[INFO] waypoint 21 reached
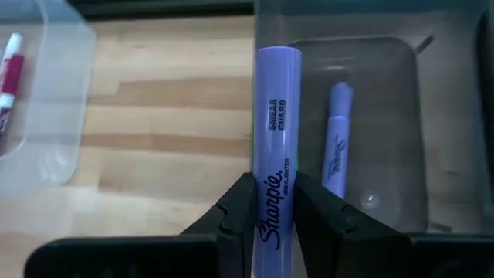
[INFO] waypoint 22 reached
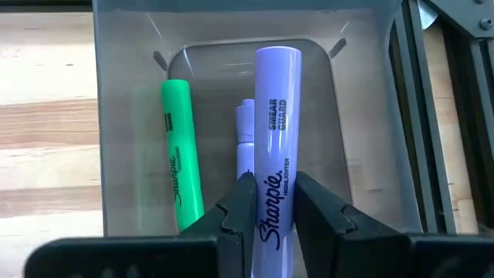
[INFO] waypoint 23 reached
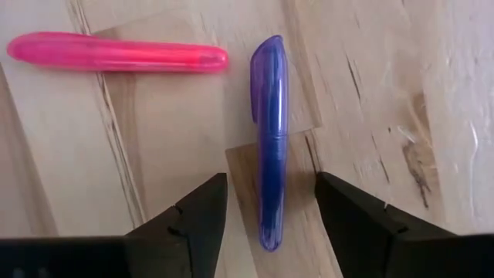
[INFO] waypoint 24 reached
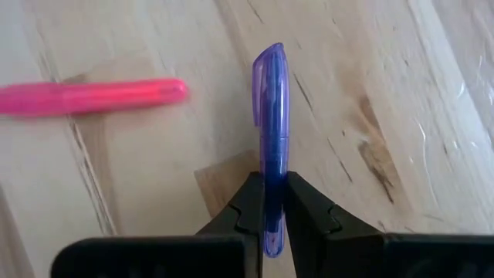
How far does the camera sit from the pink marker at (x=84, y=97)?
about 11.0 cm
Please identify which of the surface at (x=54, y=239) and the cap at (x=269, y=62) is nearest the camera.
the cap at (x=269, y=62)
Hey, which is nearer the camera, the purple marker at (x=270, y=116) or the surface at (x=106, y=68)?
the purple marker at (x=270, y=116)
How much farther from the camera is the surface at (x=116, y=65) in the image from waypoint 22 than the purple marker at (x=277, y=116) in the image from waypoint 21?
8.3 cm
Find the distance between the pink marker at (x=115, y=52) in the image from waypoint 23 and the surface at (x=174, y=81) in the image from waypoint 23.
about 2.4 cm
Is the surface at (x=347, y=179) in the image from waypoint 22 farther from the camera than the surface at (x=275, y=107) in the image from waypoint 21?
yes
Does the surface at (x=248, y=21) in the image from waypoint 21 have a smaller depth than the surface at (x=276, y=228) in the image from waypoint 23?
no
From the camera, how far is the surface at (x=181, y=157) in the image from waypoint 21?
about 23.3 cm
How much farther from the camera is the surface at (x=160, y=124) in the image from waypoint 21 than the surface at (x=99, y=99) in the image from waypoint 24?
13.1 cm
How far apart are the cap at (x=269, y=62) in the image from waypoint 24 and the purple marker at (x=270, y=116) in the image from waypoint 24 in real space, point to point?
about 2.1 cm
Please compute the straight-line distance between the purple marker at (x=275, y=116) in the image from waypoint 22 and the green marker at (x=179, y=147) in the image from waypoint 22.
about 8.6 cm
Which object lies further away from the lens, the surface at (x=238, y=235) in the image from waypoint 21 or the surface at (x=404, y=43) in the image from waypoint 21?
the surface at (x=404, y=43) in the image from waypoint 21
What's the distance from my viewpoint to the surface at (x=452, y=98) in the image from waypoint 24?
about 11.4 cm
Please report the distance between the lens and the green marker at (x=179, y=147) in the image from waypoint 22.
about 15.5 cm
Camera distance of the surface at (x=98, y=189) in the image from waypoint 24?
about 11.9 cm
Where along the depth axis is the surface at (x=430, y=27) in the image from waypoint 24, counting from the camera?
about 11.4 cm
